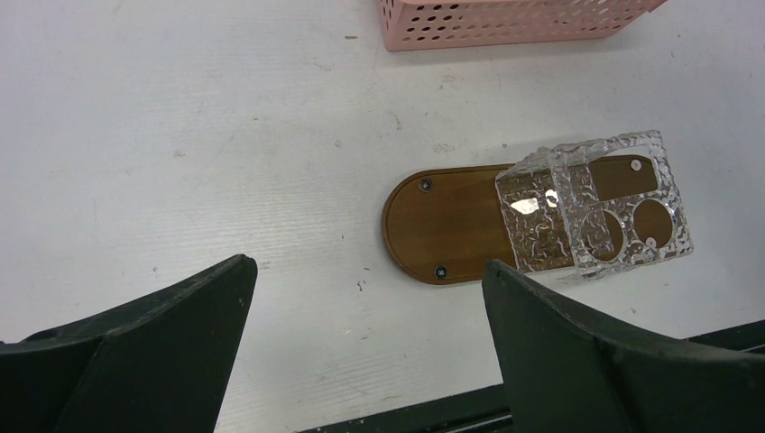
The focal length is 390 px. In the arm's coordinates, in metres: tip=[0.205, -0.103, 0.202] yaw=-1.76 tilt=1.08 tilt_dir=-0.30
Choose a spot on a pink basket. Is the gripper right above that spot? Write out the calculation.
Pink basket: at (426, 24)
Going straight down, the gripper lands at: (329, 280)
Error right in the image: about 0.075 m
Error up in the image: about 0.224 m
Image right, in the arm's axes = (cos(yaw), sin(yaw)) = (cos(-1.76), sin(-1.76)) = (-0.188, -0.982)
Image up, in the arm's axes = (-sin(yaw), cos(yaw)) = (0.982, -0.188)
Move = error right * image right + error up * image up = 0.075 * (-0.188, -0.982) + 0.224 * (0.982, -0.188) = (0.206, -0.116) m
New position = tip + move = (0.205, -0.103) + (0.206, -0.116) = (0.411, -0.219) m
Length of the move = sqrt(0.206^2 + (-0.116)^2) = 0.236 m
Lined up (within 0.02 m)? 0.236 >= 0.02, so no
